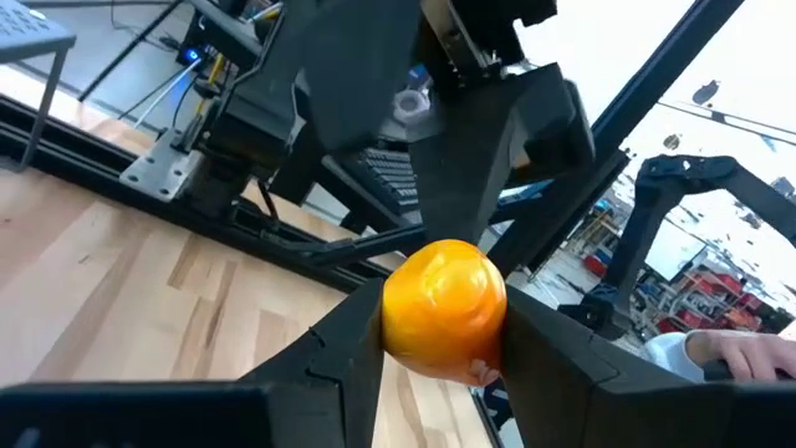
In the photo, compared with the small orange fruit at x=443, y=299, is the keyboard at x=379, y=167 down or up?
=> Up
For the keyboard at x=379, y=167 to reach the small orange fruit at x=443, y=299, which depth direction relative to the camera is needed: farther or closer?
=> Closer
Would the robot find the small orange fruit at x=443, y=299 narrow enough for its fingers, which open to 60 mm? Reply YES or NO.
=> YES
